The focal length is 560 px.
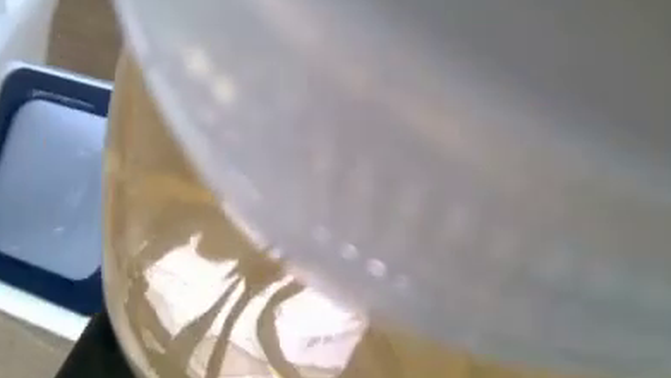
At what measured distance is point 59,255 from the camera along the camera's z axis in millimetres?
214

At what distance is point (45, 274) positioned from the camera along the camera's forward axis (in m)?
0.214

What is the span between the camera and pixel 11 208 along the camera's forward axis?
0.222 m

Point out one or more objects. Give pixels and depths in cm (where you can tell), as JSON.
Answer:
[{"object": "bottle", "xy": [411, 296]}, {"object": "scanner", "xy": [33, 210], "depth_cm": 22.0}]

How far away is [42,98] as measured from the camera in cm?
22.9

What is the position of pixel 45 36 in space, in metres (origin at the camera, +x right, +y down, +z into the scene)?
(-0.138, -0.072, 0.261)

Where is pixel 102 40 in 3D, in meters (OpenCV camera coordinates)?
(-0.131, -0.084, 0.311)

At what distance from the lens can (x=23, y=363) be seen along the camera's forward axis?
26.2 centimetres

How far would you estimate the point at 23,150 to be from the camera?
22.5 centimetres

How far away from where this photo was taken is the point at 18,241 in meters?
0.218

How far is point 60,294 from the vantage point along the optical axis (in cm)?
21.0
